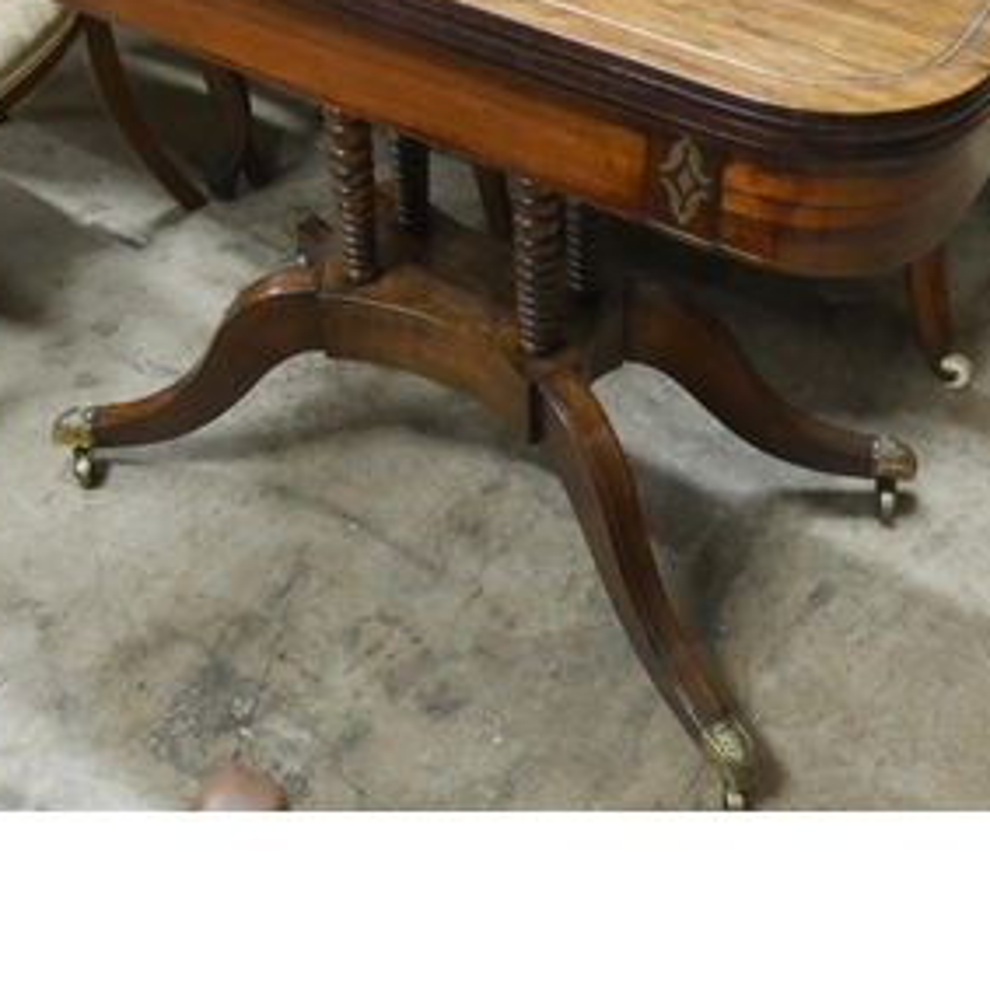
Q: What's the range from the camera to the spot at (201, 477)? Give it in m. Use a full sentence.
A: The camera is separated from the spot at (201, 477) by 2.17 metres.
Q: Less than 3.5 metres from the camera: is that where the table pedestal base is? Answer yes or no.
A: yes
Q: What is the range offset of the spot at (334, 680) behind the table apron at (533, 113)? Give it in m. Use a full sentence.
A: The depth of the spot at (334, 680) exceeds that of the table apron at (533, 113) by 0.34 metres.
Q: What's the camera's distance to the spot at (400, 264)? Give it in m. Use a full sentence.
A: From the look of it, the spot at (400, 264) is 2.05 metres from the camera.
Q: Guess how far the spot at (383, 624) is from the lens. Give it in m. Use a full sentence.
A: In this image, the depth of the spot at (383, 624) is roughly 2.04 metres.
